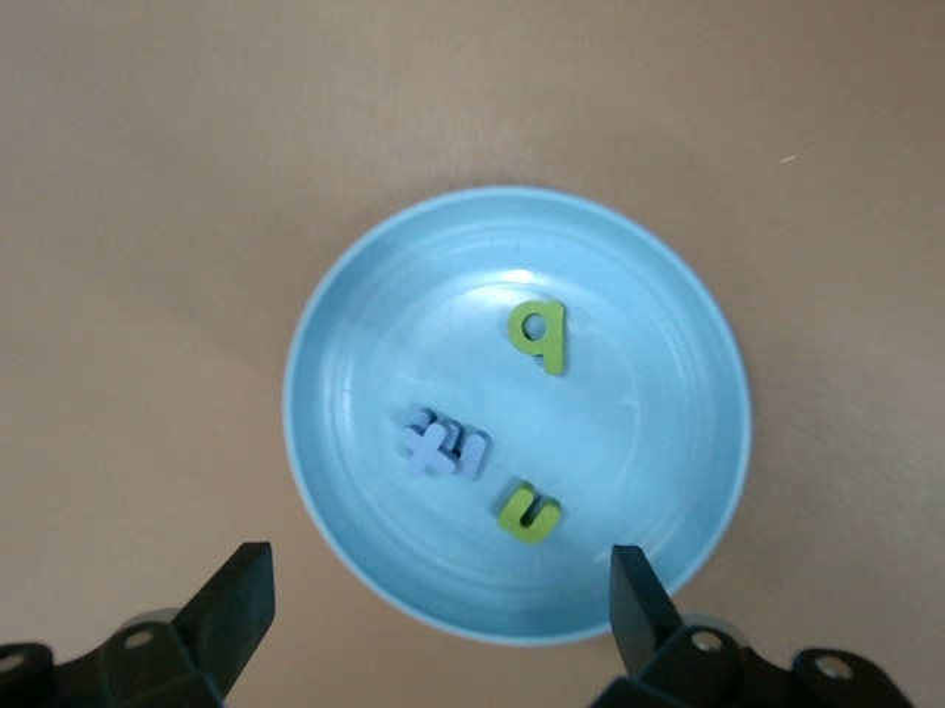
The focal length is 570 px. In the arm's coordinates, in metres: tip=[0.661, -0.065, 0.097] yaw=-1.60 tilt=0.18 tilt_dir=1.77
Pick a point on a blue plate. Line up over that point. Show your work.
Blue plate: pixel (635, 438)
Going straight down, the gripper lands at: (496, 463)
Offset right in the picture ≈ 0.063 m
Offset up in the picture ≈ 0.015 m
Picture right, in the arm's axes = (cos(yaw), sin(yaw)) = (cos(-1.60), sin(-1.60)) = (-0.029, -1.000)
Picture up, in the arm's axes = (-sin(yaw), cos(yaw)) = (1.000, -0.029)
Move = offset right * picture right + offset up * picture up = 0.063 * (-0.029, -1.000) + 0.015 * (1.000, -0.029) = (0.013, -0.063) m
Target = tip + move = (0.661, -0.065) + (0.013, -0.063) = (0.674, -0.128) m
Distance to move = sqrt(0.013^2 + (-0.063)^2) = 0.064 m
Already lined up (within 0.02 m)? 0.064 >= 0.02, so no
